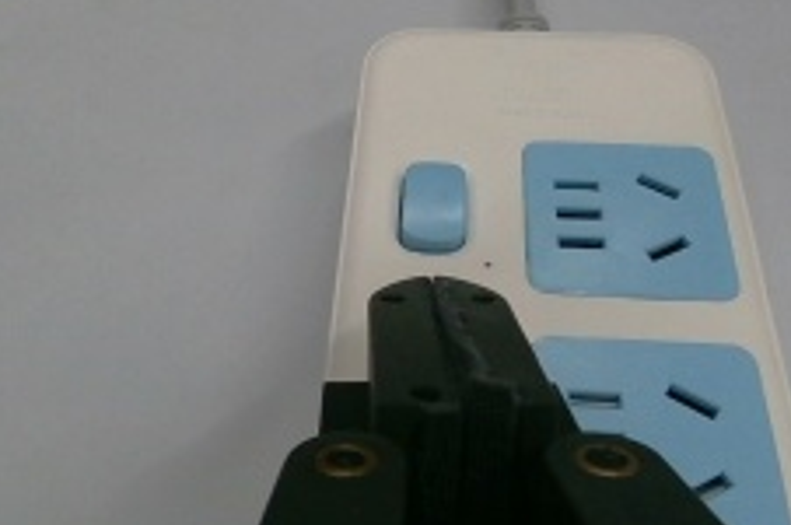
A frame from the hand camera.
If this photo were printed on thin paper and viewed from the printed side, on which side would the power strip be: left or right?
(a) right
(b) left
(a)
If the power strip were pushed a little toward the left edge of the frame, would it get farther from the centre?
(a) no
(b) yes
(a)
